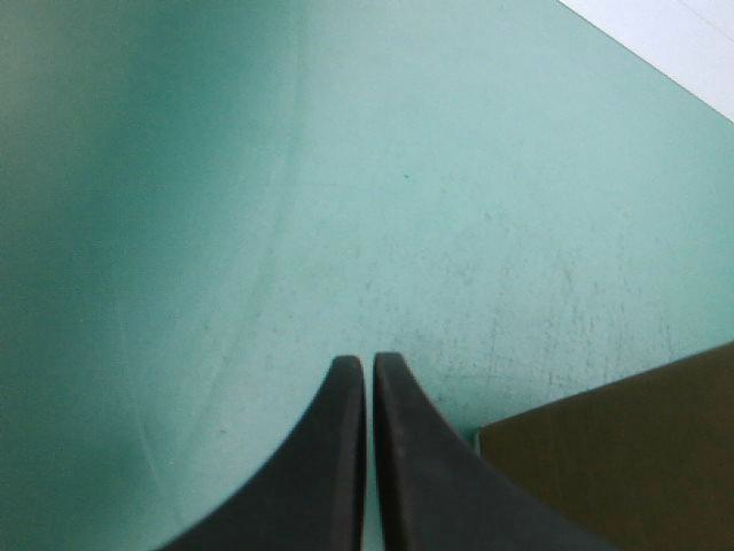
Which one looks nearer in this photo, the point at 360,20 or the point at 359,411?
the point at 359,411

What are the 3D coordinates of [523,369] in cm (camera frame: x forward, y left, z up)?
(37.0, -10.5, -7.9)

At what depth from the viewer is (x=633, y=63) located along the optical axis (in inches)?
21.14

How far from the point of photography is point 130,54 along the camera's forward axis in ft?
1.049

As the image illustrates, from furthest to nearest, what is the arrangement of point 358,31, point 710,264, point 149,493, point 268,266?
point 710,264
point 358,31
point 268,266
point 149,493

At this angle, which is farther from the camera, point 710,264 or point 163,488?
point 710,264

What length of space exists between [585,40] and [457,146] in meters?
0.206

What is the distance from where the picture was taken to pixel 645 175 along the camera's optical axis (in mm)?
491

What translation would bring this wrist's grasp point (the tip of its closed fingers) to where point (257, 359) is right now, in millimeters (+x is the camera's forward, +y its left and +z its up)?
(177, 56, -27)

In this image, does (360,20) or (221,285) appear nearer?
(221,285)

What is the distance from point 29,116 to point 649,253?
0.440 meters

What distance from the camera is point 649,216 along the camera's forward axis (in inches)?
18.76

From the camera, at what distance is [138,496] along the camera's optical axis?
0.255 meters

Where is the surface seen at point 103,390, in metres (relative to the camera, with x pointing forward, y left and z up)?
(0.262, 0.118, -0.066)

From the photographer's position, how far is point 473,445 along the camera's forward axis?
1.100 feet

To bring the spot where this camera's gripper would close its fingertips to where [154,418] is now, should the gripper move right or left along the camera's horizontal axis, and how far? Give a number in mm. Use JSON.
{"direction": "left", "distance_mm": 99}

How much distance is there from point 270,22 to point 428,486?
352 mm

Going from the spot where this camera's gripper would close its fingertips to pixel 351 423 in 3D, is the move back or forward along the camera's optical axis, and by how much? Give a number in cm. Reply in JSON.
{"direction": "back", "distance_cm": 3.2}

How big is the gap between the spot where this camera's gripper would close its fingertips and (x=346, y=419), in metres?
0.031

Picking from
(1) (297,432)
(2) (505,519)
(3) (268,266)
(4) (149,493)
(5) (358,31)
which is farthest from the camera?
(5) (358,31)

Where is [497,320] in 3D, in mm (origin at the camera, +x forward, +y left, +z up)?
(373, -88, -48)

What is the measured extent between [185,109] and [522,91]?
0.268 m

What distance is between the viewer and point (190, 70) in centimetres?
33.3

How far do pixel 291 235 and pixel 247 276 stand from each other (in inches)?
1.44

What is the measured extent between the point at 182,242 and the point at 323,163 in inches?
4.00

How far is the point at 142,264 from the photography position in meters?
0.287

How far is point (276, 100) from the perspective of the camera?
352 mm
